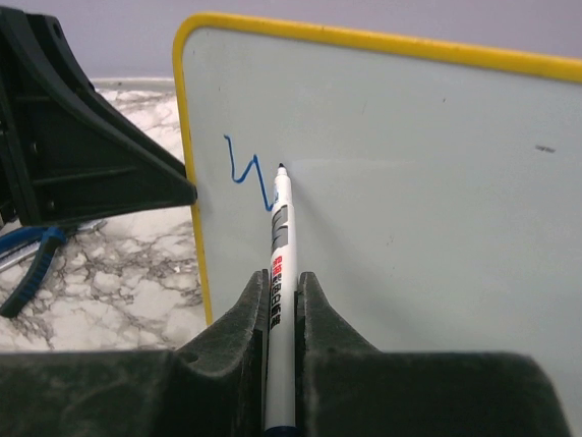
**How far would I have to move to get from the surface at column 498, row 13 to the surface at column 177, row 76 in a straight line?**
42.3 centimeters

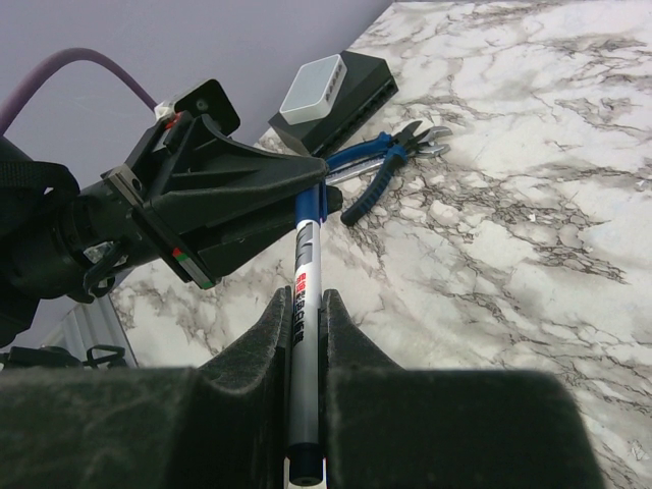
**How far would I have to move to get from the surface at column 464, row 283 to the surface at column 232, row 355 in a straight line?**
30.5 centimeters

